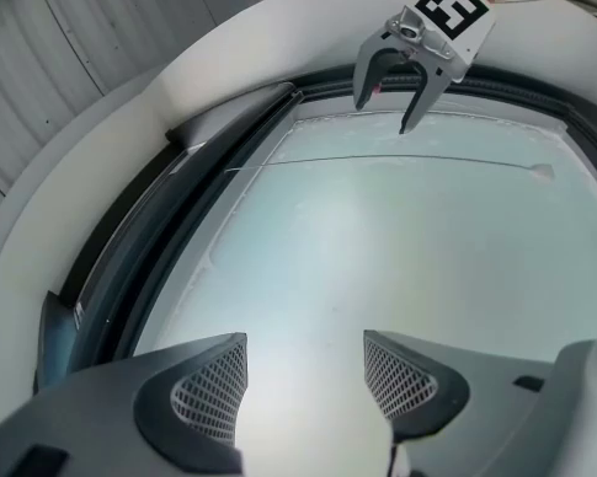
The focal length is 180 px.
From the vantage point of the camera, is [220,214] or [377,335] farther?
[220,214]

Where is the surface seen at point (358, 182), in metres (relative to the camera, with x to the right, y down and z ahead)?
(0.090, -0.085, 0.267)

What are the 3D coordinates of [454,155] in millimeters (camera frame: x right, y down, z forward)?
(256, -142, 238)

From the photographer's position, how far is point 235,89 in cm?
56.0

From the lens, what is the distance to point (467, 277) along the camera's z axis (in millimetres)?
140

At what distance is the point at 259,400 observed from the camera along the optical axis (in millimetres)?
139

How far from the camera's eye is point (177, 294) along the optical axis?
0.237 meters

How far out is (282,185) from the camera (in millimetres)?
326

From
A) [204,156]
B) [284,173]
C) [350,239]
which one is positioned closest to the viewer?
[350,239]

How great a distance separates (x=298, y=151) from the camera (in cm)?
38.4

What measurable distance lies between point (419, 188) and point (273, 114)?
324 mm

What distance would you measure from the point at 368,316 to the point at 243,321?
136mm

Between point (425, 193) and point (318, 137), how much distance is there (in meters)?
0.283

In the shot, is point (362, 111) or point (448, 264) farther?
point (362, 111)

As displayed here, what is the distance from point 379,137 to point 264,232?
29.3 cm

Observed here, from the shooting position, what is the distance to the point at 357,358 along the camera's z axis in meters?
0.137

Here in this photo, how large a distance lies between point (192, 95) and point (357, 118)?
68.4 cm

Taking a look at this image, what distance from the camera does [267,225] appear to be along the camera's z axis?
0.277 meters

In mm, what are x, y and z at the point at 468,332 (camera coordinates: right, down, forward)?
(146, 80, 113)

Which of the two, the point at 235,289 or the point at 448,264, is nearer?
the point at 448,264

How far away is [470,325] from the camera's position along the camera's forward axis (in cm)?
11.5

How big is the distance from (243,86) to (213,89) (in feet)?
0.447

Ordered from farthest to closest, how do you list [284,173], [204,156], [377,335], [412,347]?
[284,173] > [204,156] > [377,335] > [412,347]
